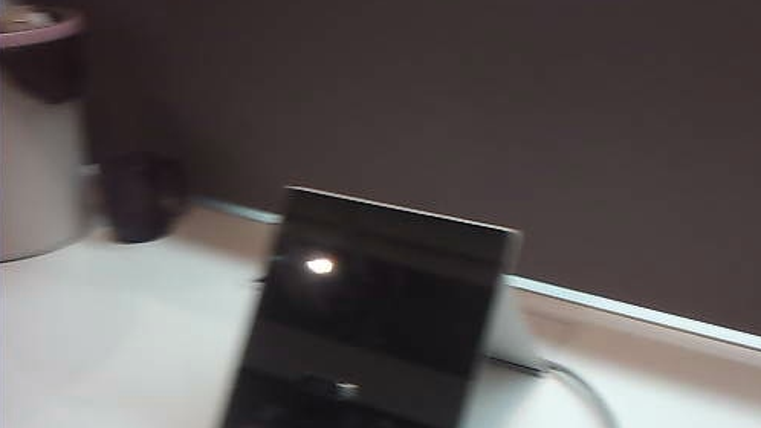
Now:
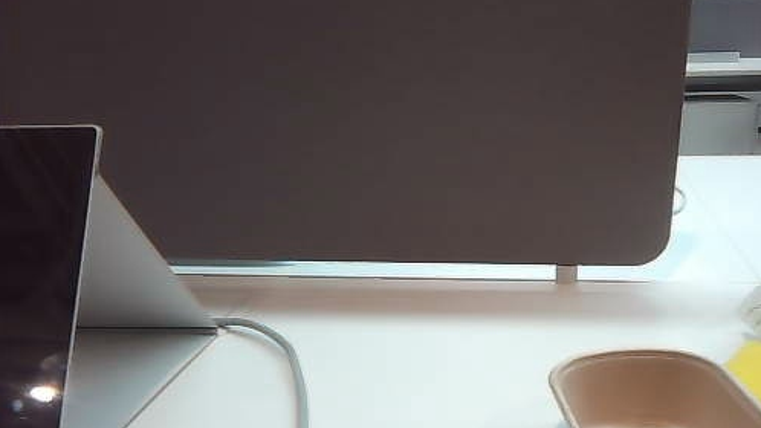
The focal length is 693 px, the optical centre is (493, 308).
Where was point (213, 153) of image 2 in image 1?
[563, 193]
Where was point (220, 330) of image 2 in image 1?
[547, 374]
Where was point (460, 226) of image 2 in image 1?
out of view
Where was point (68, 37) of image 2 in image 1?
[459, 71]
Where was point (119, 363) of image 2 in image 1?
hidden
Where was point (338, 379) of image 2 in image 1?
out of view
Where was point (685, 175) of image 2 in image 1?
out of view
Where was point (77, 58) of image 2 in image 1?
[463, 91]
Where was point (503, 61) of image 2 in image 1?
out of view
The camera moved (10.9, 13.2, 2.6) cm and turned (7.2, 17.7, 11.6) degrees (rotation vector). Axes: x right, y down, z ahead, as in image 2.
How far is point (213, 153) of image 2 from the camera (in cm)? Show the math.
Match in image 1: (563, 193)
Lens distortion: small
Corrected for the turn = (563, 193) rotated by (-7.2, -17.7, -11.6) degrees = (332, 290)
Parallax in y = 290 - 153 = 137 px
Pixels from centre = 290 - 308 = -18 px
Depth = (focal length × move down - pixels from centre × move ahead) / parallax = (693 × 13.2 - (-18) × 2.6) / 137 = (9147.6 - (-46.8)) / 137 = 9194.4 / 137 = 67.1 cm
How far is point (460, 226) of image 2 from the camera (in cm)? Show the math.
Match in image 1: out of view, so can't triangulate
Depth by eye ≈ 68.8 cm
